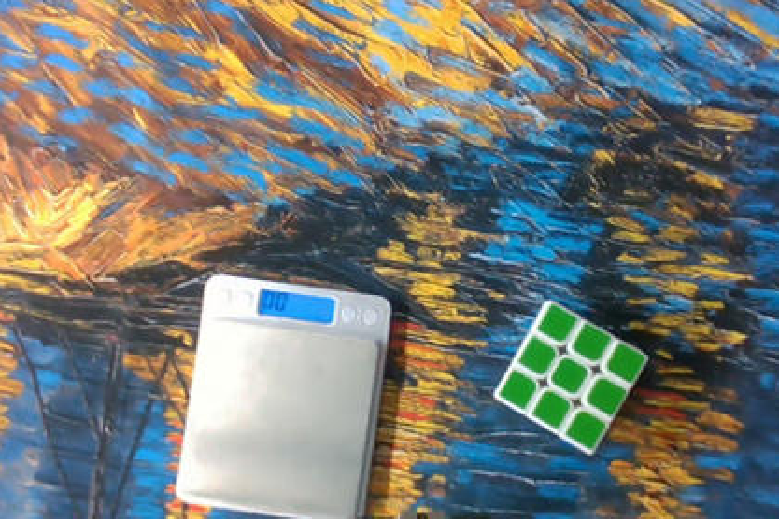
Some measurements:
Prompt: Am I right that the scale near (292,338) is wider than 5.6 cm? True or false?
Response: true

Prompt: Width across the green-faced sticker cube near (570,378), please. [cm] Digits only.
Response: 5.5

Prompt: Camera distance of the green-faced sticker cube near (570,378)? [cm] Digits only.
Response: 40.5

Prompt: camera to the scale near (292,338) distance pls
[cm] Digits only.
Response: 46.0

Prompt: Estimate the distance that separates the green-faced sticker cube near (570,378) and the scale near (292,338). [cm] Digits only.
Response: 15.4

